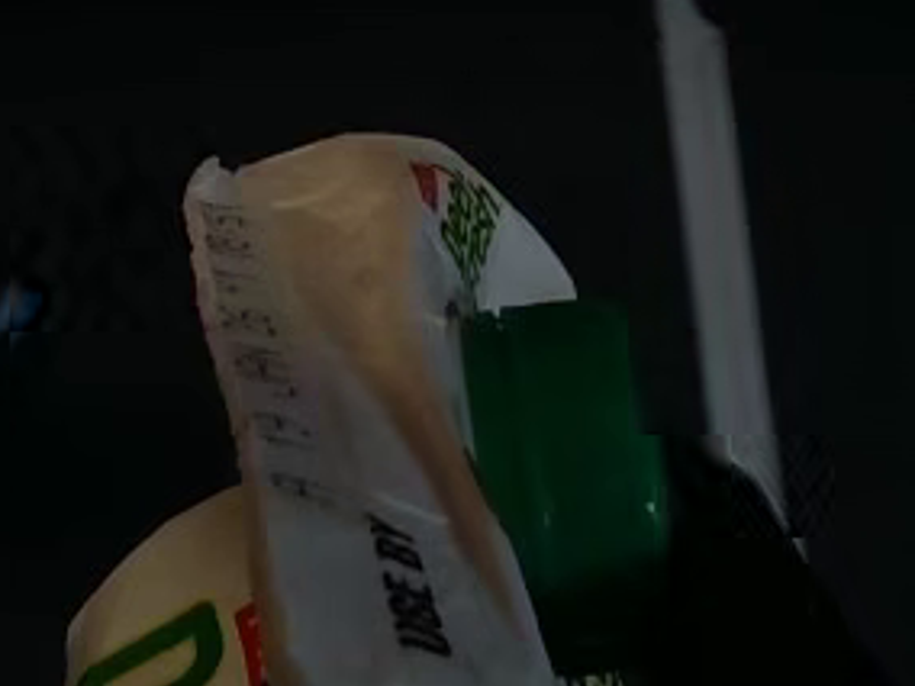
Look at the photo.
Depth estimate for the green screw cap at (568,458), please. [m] It's about 0.082 meters away.
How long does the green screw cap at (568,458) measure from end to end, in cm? Somewhere around 2.5 centimeters.
